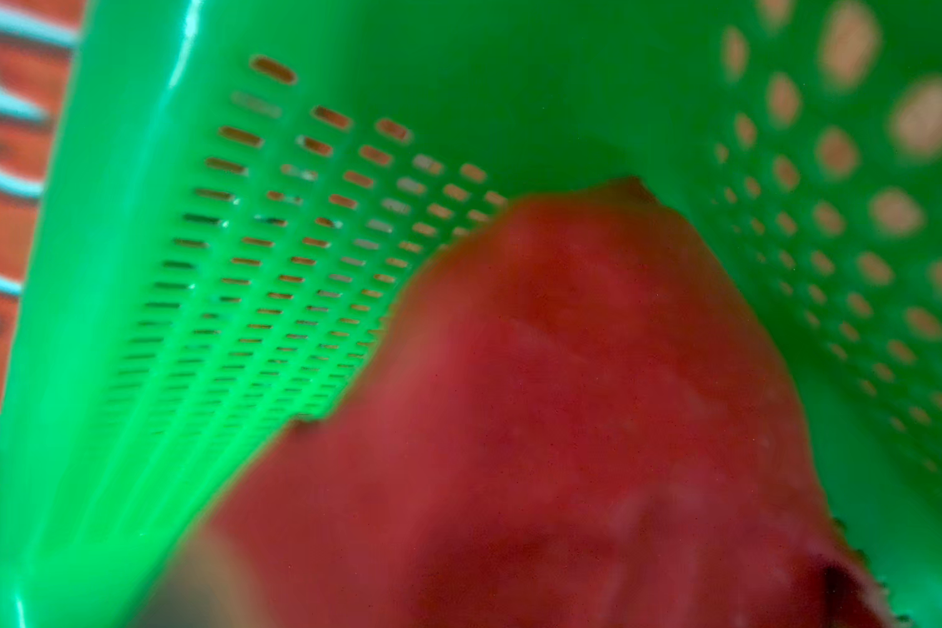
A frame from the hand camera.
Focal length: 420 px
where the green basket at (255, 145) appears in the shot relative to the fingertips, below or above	above
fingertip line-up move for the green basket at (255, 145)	6 cm left; 8 cm up
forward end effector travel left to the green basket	3 cm
